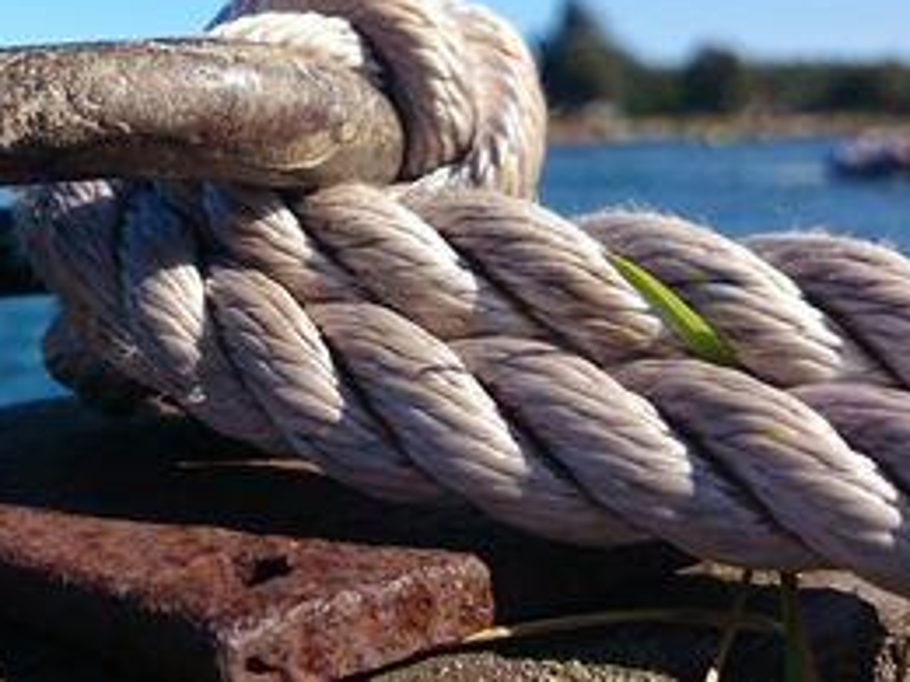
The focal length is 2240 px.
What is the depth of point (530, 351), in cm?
29.3
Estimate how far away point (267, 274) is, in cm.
31.7
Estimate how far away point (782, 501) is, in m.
0.266
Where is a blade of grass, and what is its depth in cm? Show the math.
Pixel: (677, 313)
Opposite edges: (607, 253), (736, 365)
Size in the image = sqrt((736 - 607)^2 + (365 - 253)^2) = 171 px
Actual size: about 2.2 cm
Distance = focal length * actual size / size in the image = 2240 * 2.2 / 171 = 28.8 cm
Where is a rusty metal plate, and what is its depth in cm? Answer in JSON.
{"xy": [162, 543], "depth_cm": 29.1}
